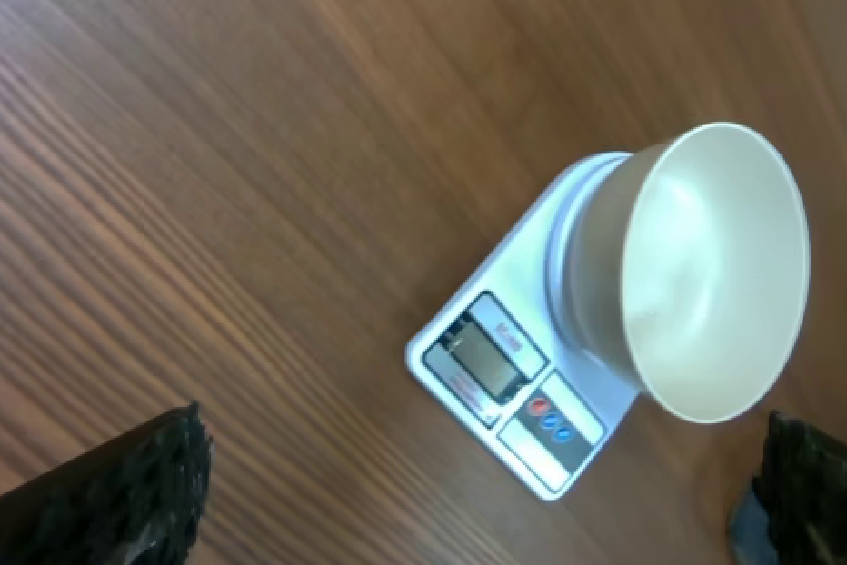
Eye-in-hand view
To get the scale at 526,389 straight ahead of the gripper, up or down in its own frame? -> down
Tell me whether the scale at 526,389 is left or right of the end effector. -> right
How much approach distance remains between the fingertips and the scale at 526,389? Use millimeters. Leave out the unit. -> 211
